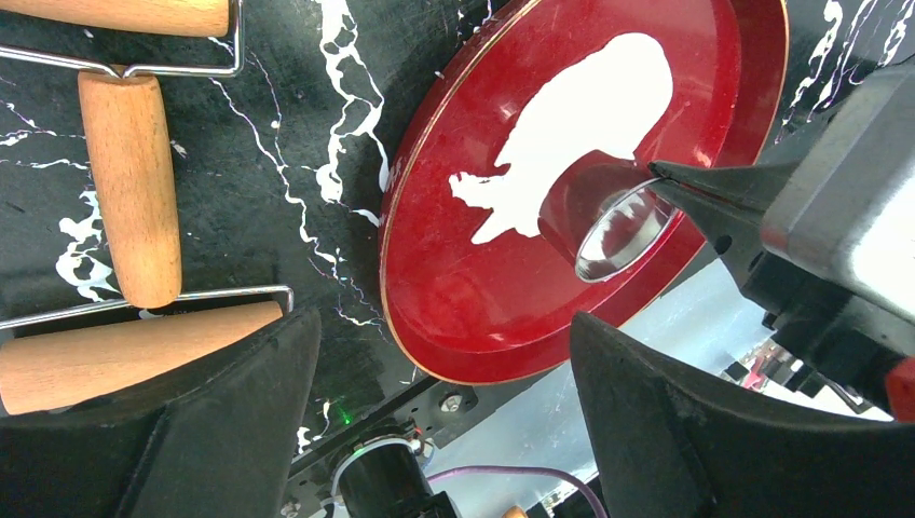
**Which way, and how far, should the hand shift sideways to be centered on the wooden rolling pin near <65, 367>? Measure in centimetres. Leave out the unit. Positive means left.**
15.0

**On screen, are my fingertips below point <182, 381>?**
no

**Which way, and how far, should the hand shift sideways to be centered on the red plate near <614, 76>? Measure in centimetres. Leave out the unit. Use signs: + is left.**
-9.4

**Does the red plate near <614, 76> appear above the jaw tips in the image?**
yes

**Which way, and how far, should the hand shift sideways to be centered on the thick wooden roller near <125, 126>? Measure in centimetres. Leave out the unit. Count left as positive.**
9.9

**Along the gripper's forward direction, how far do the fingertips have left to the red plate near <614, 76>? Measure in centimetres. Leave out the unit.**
16.1

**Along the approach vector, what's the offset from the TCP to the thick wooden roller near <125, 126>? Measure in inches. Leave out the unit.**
1.7

